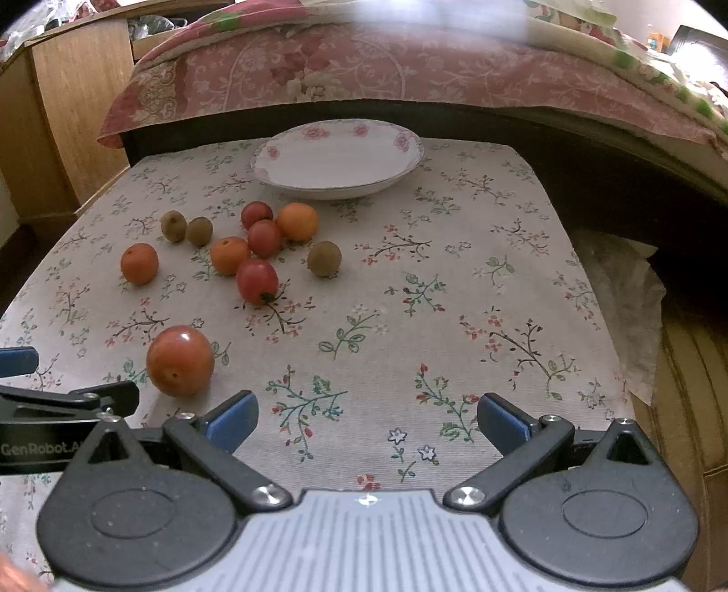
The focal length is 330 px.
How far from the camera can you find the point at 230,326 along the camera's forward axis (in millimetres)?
220

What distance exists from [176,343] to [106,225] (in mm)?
281

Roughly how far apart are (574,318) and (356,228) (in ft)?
0.623

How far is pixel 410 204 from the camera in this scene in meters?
0.305

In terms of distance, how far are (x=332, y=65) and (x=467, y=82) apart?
172 mm

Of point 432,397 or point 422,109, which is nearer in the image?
point 432,397

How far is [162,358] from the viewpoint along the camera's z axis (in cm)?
16.2

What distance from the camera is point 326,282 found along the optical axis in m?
0.244

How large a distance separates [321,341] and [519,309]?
0.137 meters

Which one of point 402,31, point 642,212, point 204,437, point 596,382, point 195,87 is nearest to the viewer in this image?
point 204,437

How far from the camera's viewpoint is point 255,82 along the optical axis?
0.362m

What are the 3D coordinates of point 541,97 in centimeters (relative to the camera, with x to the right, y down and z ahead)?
(22.4, -27.9, 32.6)

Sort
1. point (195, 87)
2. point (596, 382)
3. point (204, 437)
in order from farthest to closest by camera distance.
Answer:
point (195, 87) > point (596, 382) > point (204, 437)

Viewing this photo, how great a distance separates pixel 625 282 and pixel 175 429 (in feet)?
2.548

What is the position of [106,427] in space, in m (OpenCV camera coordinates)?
(-0.065, 0.028, 0.063)

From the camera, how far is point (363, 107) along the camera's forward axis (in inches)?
14.85

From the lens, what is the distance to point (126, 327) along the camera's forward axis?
217 mm

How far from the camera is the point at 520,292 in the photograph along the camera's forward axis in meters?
0.232

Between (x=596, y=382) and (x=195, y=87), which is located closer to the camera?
(x=596, y=382)

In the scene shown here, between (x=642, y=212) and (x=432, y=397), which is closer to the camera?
(x=432, y=397)

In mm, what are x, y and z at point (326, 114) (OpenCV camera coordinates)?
(-53, -265, 390)

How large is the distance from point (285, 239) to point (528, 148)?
0.349 m

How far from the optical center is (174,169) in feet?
1.275
